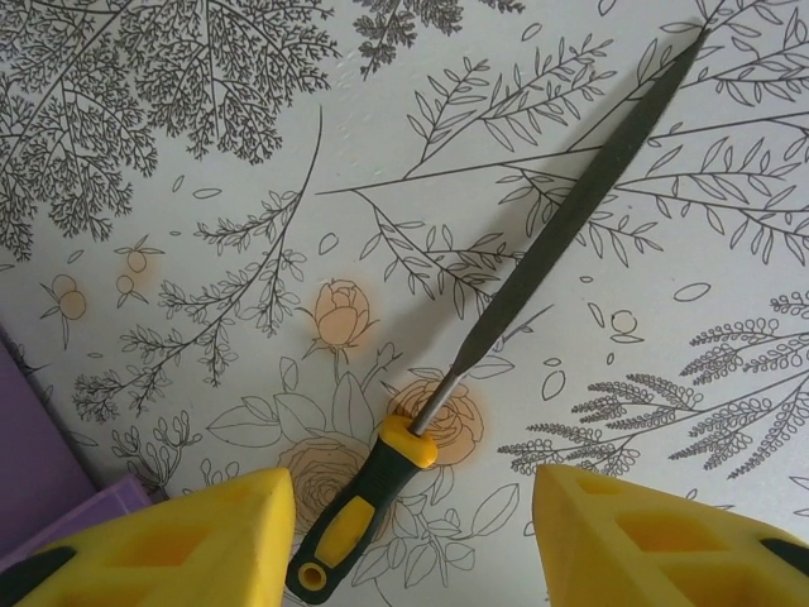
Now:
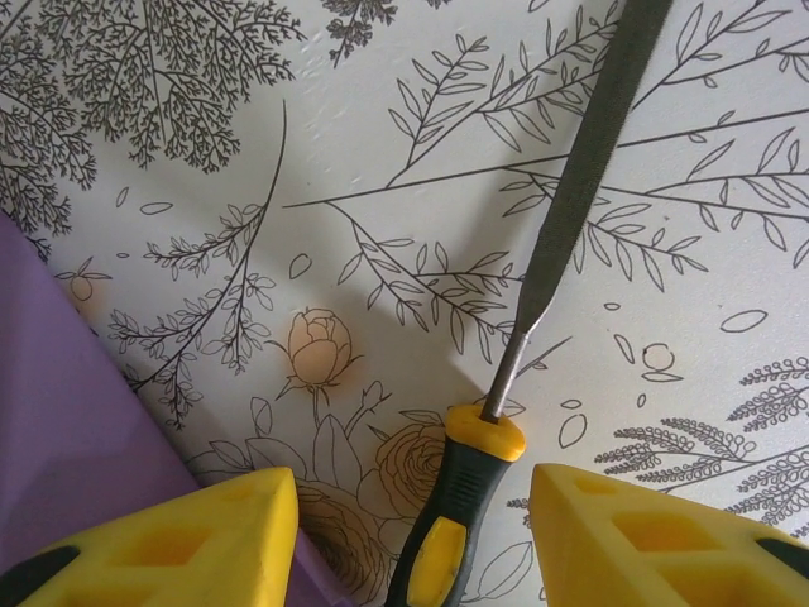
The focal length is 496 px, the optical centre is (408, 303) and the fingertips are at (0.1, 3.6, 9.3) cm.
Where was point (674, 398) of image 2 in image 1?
[637, 357]
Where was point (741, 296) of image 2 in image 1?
[689, 271]
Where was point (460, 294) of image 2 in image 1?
[462, 268]
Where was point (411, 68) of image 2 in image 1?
[426, 83]
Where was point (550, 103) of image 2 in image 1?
[538, 113]
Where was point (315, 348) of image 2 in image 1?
[338, 314]
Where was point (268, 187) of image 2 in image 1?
[304, 177]
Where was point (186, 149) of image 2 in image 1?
[236, 144]
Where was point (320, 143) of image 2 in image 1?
[349, 141]
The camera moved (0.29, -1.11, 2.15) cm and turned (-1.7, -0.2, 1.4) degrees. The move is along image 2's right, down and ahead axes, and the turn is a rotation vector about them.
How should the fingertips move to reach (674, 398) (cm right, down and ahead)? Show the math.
Match in image 1: (637, 357)
Lens distortion: small
Corrected for the turn = (637, 357) rotated by (1.7, 0.2, -1.4) degrees = (640, 337)
Shift in y = 337 - 398 = -61 px
Pixels from centre = 337 - 303 = 34 px
Depth = (focal length · move down - pixels from centre · move ahead) / shift = (496 · (-1.11) - 34 · 2.15) / (-61) = (-550.56 - 73.1) / (-61) = -623.66 / (-61) = 10.2 cm
Right of the camera = (x - centre x) · depth / focal length = (674 - 408) · 10.2 / 496 = 5.5 cm
Down from the camera = (y - centre y) · depth / focal length = (398 - 303) · 10.2 / 496 = 2.0 cm
From the fingertips = (right, down, depth) - fingertips = (5.5, 2.0, 10.2) - (0.1, 3.6, 9.3) = (5.4, -1.6, 0.9) cm
If I closed now, would that point be between the fingertips? no
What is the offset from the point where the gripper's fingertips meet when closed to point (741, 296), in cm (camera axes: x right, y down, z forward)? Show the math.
Match in image 1: (689, 271)
Lens distortion: small
Corrected for the turn = (689, 271) rotated by (1.7, 0.2, -1.4) degrees = (691, 249)
Shift in x = 691 - 741 = -50 px
Pixels from centre = 691 - 408 = 283 px
Depth = (focal length · move right - pixels from centre · move ahead) / shift = (496 · 0.29 - 283 · 2.15) / (-50) = (143.84 - 608.45) / (-50) = -464.61 / (-50) = 9.3 cm
Right of the camera = (x - centre x) · depth / focal length = (741 - 408) · 9.3 / 496 = 6.2 cm
Down from the camera = (y - centre y) · depth / focal length = (296 - 303) · 9.3 / 496 = -0.1 cm
From the fingertips = (right, down, depth) - fingertips = (6.2, -0.1, 9.3) - (0.1, 3.6, 9.3) = (6.1, -3.7, 0.0) cm
If I closed now, would that point be between the fingertips? no
